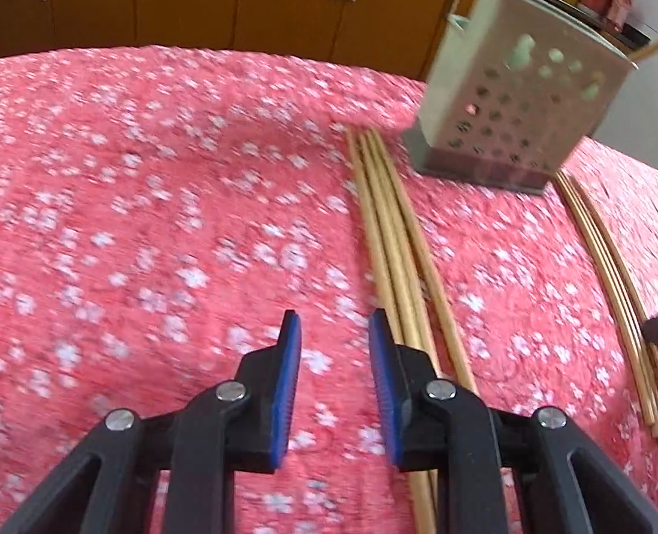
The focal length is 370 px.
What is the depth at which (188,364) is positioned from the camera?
144 millimetres

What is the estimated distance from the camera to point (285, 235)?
0.642 ft

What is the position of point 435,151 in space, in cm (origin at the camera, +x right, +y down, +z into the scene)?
(7.4, -7.9, 23.9)

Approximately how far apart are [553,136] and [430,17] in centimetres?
123.2

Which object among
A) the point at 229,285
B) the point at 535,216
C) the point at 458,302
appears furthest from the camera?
the point at 535,216

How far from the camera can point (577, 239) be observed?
254 mm

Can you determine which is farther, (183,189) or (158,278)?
(183,189)

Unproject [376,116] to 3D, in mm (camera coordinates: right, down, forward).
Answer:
(39, -124, 285)

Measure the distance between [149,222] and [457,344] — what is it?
0.558 ft

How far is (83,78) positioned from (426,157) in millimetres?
306

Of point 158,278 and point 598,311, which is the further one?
point 598,311

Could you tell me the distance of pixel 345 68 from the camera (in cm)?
32.9

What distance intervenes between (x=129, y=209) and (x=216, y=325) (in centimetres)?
8.6

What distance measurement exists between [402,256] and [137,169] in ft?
0.548

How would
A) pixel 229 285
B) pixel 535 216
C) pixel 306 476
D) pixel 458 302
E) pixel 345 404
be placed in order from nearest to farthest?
pixel 306 476 < pixel 345 404 < pixel 229 285 < pixel 458 302 < pixel 535 216

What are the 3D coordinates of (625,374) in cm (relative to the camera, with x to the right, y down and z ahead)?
(19.9, 7.9, 18.3)

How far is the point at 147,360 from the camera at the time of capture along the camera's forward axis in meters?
0.140

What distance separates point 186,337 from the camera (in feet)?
0.495

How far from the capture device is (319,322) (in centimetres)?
17.0

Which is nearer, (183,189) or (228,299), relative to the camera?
(228,299)

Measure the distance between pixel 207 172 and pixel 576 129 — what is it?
0.860 ft

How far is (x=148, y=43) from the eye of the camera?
3.492 ft

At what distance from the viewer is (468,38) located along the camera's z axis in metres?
0.176
